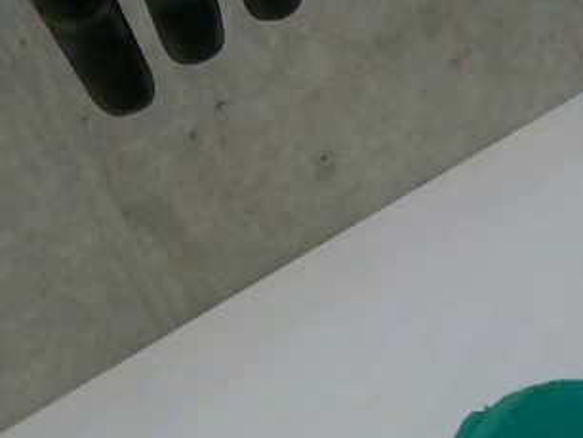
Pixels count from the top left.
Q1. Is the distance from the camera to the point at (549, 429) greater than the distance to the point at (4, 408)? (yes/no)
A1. No

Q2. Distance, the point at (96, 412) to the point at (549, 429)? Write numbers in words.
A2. Forty-two centimetres

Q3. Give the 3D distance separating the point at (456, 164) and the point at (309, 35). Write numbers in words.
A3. Twenty-two centimetres

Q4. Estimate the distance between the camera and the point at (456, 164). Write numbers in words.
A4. Eighty-five centimetres

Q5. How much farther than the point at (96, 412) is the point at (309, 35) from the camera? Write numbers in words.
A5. Fifteen centimetres

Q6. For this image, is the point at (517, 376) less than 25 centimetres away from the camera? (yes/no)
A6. No

